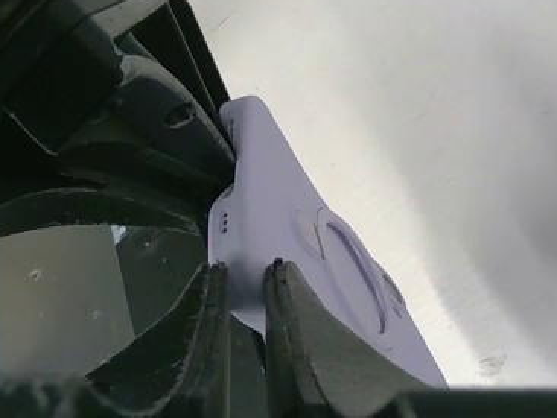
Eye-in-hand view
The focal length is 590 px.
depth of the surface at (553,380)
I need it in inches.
11.6 in
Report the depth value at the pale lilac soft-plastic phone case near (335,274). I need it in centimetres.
20.2 cm
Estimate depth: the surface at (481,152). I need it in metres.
0.338 m
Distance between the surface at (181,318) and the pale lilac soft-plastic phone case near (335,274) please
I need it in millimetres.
107 mm
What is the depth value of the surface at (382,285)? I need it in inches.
9.5 in
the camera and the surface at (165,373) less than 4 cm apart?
no
